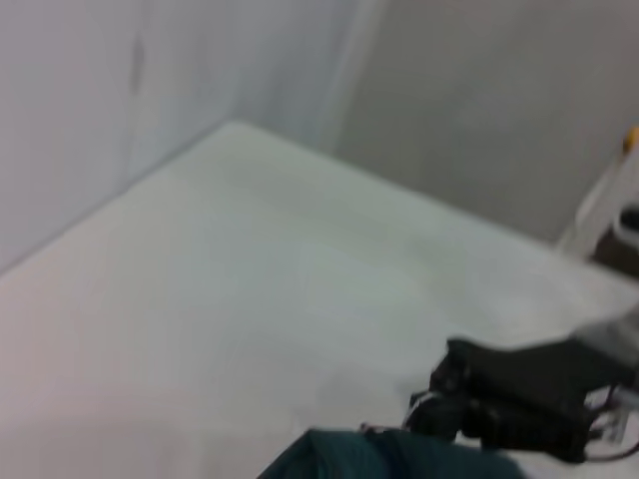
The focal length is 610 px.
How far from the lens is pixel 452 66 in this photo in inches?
57.88

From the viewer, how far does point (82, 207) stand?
519 mm

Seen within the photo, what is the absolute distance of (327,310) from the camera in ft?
1.780

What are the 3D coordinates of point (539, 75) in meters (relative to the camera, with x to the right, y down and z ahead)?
(0.534, -0.395, 1.448)

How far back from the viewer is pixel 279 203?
665 mm

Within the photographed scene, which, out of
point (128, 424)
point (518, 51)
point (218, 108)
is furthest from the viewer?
point (518, 51)

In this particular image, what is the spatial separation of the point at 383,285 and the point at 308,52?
1.600 ft

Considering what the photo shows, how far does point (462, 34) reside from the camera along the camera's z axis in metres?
1.425

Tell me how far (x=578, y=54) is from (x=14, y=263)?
1.334m

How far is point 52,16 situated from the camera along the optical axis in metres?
0.370

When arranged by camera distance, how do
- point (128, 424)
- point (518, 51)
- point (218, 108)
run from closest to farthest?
point (128, 424)
point (218, 108)
point (518, 51)

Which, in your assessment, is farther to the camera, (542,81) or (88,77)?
(542,81)

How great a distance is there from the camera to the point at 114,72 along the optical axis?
1.518 ft

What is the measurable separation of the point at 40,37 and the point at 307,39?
580 millimetres

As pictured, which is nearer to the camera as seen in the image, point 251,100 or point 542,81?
point 251,100

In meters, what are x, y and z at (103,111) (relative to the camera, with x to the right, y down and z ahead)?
(-0.163, -0.102, 0.476)

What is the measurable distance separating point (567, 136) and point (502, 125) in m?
0.161

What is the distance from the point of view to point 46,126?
418 mm

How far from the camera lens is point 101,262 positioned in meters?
0.505

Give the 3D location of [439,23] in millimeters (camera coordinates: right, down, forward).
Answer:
(293, -509, 1421)

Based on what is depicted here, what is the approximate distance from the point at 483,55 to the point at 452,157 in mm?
274

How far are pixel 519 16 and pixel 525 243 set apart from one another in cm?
83.1

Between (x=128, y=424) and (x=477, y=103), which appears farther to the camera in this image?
(x=477, y=103)
